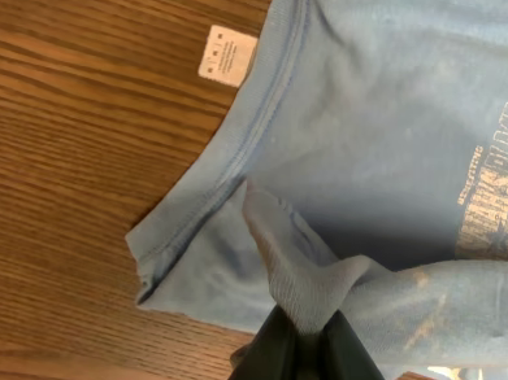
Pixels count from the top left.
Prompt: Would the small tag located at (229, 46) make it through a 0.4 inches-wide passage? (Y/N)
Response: N

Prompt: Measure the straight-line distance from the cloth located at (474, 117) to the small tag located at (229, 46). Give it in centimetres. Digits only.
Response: 13.3

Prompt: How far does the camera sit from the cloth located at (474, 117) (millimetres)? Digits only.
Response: 224

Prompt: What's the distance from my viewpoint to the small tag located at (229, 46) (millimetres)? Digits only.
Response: 212

